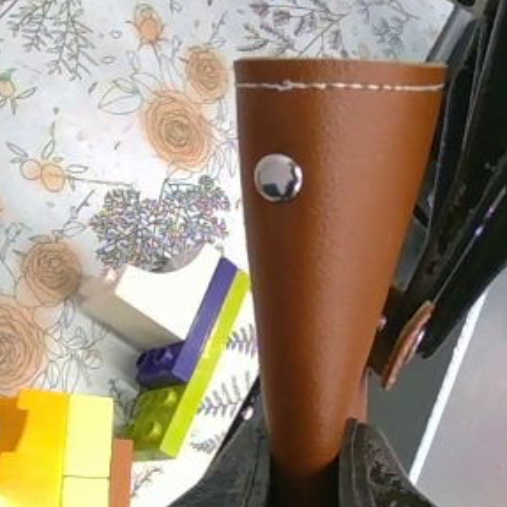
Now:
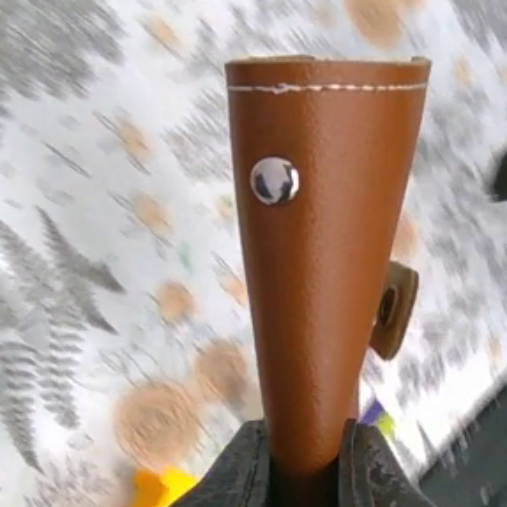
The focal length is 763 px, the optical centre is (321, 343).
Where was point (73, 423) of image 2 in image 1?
out of view
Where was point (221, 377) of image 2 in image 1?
[53, 275]
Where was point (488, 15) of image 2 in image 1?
out of view
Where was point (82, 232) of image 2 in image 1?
out of view
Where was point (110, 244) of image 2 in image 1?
out of view
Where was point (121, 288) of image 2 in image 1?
out of view
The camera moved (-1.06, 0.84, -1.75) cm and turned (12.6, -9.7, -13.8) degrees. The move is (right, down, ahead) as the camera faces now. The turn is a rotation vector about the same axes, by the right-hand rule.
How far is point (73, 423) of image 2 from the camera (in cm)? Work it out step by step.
In image 1: out of view, so can't triangulate
Depth by eye ≈ 31.7 cm
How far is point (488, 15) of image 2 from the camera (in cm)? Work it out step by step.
In image 1: out of view, so can't triangulate
Depth by eye ≈ 53.6 cm
